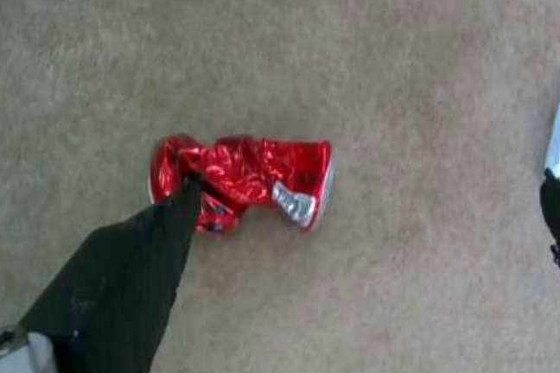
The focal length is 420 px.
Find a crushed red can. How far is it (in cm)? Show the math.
Pixel: (245, 172)
Edges: (149, 181), (331, 188)
Apparent size = √((331 − 149)² + (188 − 181)²) = 182 px
Physical size ≈ 11.9 cm
Distance = focal length × physical size / apparent size = 420 × 11.9 / 182 = 27.5 cm
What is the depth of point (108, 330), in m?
0.079
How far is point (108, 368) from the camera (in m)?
0.079
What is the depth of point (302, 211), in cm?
29.4
